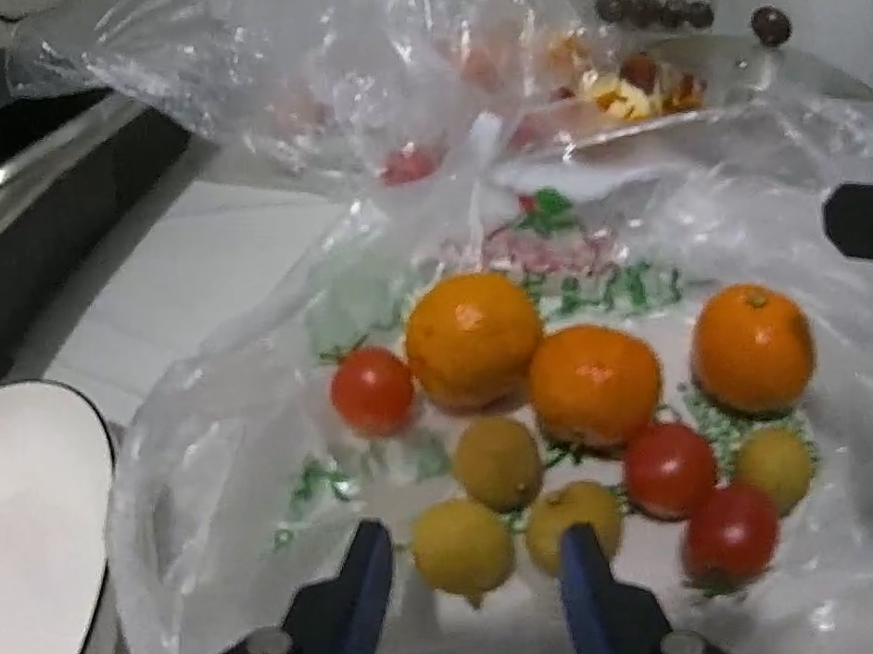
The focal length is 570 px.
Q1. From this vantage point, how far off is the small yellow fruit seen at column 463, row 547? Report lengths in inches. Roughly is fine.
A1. I'd estimate 5 in.

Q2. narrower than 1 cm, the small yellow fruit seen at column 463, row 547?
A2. No

